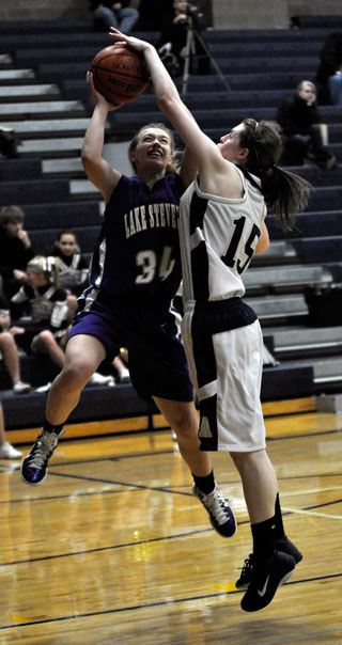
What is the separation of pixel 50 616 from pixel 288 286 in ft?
34.5

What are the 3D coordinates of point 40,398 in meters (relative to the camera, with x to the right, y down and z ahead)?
(-0.89, 0.52, 12.49)

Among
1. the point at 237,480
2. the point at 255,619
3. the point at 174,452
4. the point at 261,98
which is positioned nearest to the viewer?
the point at 255,619

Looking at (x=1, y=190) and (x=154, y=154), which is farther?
(x=1, y=190)

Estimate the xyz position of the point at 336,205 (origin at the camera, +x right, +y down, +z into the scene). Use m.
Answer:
(1.59, -1.13, 17.68)

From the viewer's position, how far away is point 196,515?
8341 mm

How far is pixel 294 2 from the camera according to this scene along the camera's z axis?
22.9 meters

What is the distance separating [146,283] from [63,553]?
1.43 m

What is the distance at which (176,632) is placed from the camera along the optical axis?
5444 mm

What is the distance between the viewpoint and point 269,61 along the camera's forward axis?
67.7ft

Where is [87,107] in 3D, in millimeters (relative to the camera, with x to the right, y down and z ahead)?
(-843, -2163, 18471)

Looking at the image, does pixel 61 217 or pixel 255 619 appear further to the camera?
pixel 61 217

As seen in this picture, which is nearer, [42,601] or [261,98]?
[42,601]

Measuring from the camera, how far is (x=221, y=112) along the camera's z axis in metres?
18.2

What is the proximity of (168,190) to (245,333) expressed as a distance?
39.5 inches

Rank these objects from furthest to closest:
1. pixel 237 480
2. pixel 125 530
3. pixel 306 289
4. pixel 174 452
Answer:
pixel 306 289 > pixel 174 452 > pixel 237 480 > pixel 125 530

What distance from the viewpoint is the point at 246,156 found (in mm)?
5826

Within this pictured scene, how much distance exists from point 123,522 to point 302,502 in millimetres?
902

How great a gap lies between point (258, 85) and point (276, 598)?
14265 millimetres

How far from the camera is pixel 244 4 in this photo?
72.6ft

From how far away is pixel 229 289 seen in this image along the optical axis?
18.3 feet

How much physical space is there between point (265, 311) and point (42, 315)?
3.14 meters

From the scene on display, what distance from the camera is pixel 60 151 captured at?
58.6ft
